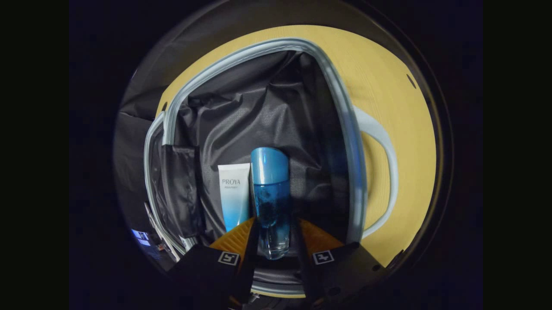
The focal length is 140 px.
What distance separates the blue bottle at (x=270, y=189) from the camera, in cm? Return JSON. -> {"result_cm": 12.6}
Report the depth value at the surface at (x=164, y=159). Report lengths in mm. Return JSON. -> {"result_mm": 181}
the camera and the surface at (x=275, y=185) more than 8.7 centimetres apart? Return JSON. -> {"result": true}
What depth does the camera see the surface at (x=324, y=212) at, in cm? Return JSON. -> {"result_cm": 13.8}
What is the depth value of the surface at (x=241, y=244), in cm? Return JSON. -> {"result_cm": 8.5}
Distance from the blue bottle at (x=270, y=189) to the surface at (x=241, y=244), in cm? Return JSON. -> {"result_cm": 6.0}
